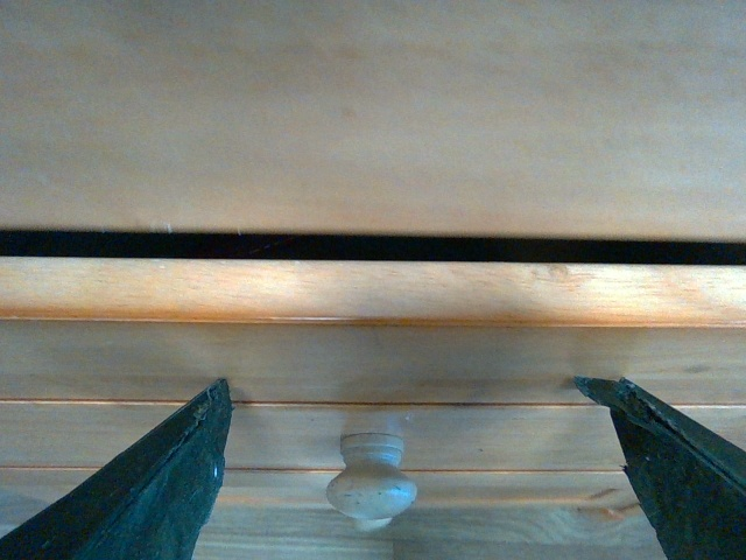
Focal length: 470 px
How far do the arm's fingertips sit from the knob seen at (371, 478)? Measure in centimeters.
2.4 centimeters

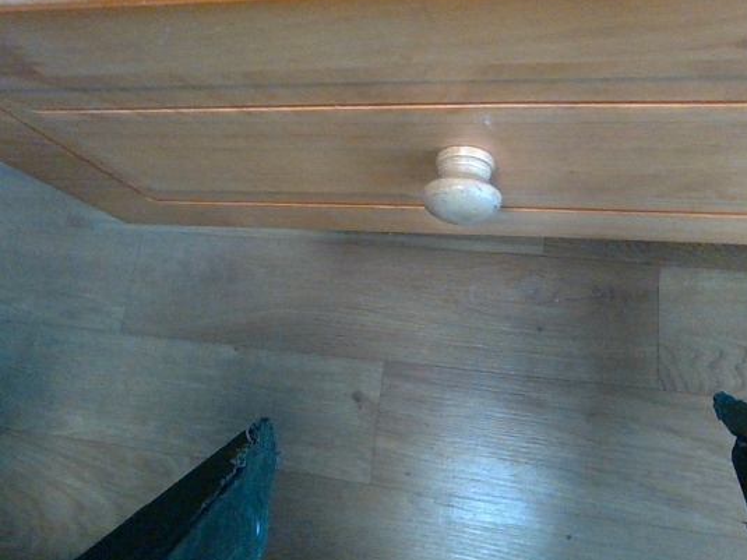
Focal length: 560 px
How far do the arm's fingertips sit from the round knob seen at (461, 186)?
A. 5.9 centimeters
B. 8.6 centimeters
B

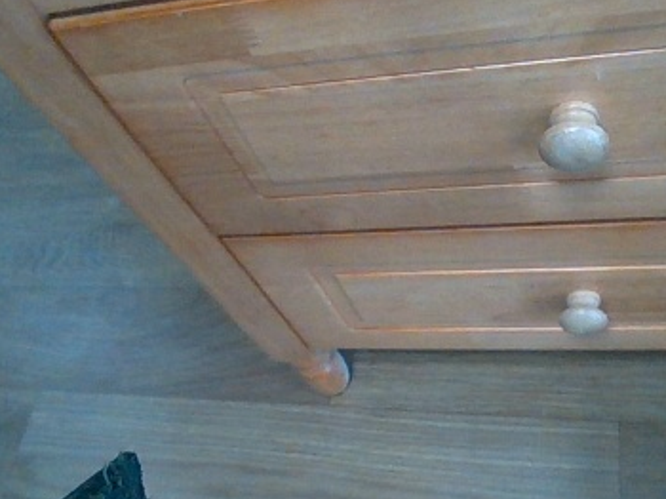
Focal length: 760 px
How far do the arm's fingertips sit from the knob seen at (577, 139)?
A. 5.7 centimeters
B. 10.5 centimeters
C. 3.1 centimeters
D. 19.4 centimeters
D

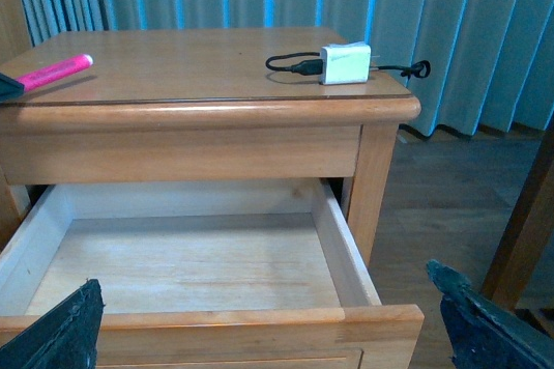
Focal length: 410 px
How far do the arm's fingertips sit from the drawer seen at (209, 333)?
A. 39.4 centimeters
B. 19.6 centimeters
B

